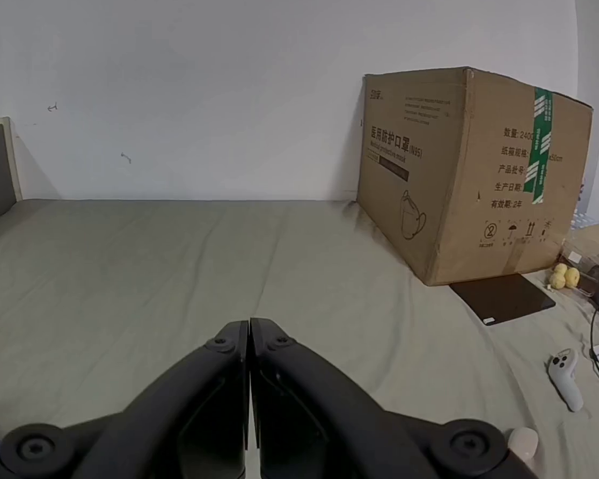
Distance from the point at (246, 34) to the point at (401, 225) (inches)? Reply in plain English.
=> distance from the point at (401, 225) to the point at (246, 34) is roughly 32.2 inches
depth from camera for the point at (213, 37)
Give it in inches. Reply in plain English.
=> The camera is separated from the point at (213, 37) by 34.4 inches.
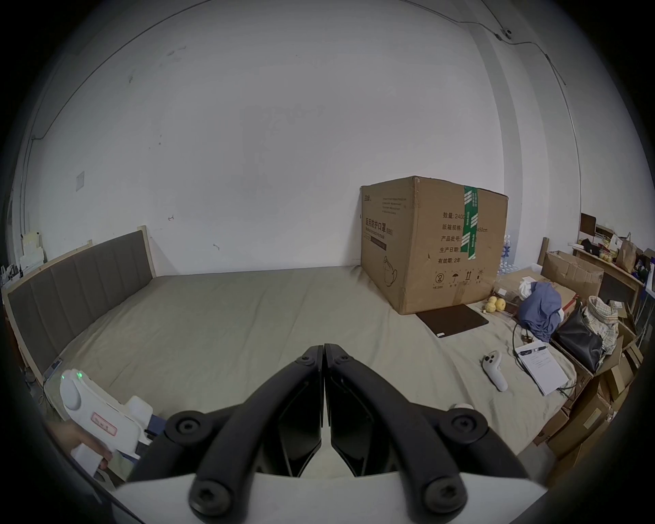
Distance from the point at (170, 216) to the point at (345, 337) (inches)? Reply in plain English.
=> distance from the point at (345, 337) to the point at (170, 216) is roughly 51.2 inches
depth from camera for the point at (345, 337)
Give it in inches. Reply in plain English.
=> The camera is separated from the point at (345, 337) by 22.5 inches.
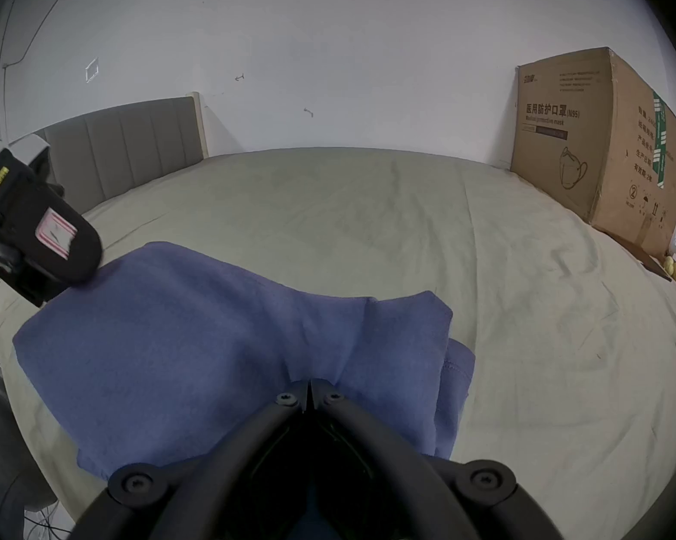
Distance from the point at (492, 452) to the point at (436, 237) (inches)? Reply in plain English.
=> distance from the point at (436, 237) to the point at (492, 452) is roughly 8.8 inches
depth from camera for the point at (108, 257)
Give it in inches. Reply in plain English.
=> The camera is separated from the point at (108, 257) by 9.5 inches.
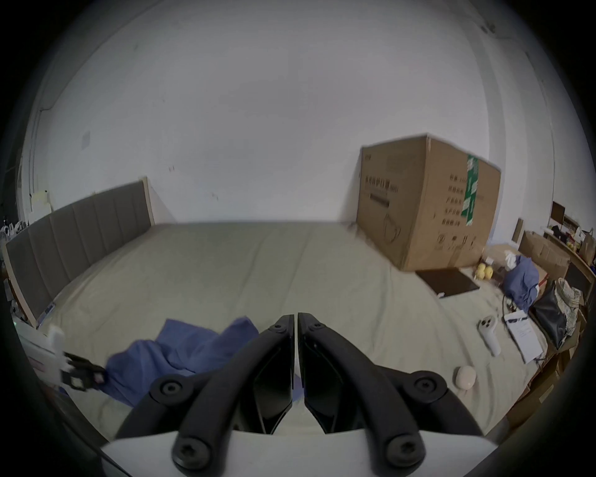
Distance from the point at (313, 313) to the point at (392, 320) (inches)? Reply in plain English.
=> distance from the point at (392, 320) to the point at (313, 313) is roughly 8.0 inches
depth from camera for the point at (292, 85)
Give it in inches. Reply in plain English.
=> The camera is separated from the point at (292, 85) by 31.0 inches.
